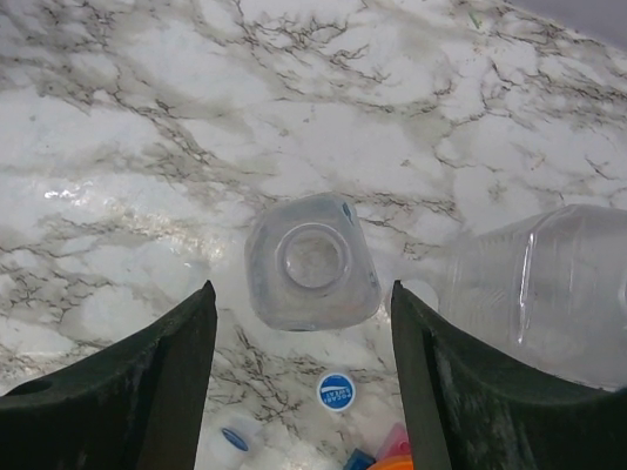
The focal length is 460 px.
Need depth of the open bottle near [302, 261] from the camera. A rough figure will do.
That's 19 cm.
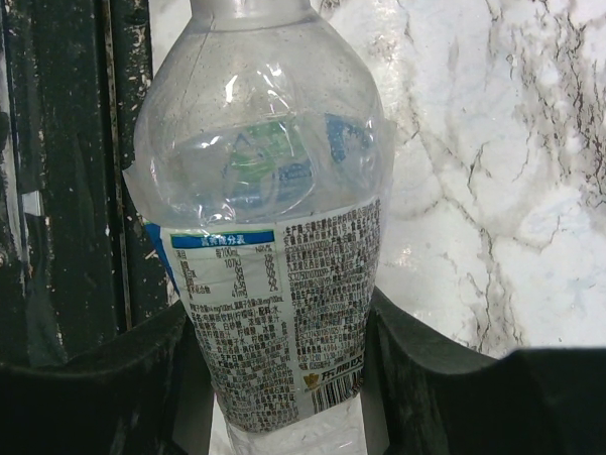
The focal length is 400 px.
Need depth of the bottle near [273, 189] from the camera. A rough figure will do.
That's 8 cm.
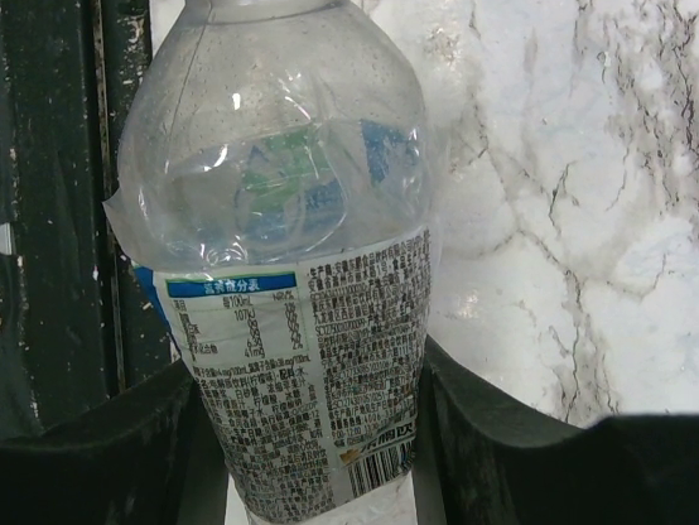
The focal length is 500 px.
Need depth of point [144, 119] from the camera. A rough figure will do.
That's 8 cm.
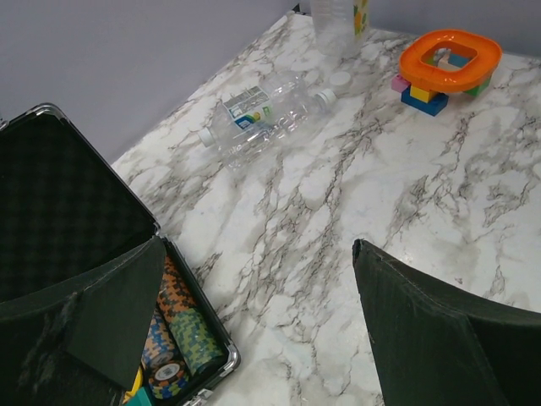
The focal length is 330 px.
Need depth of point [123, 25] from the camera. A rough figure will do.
That's 55 cm.
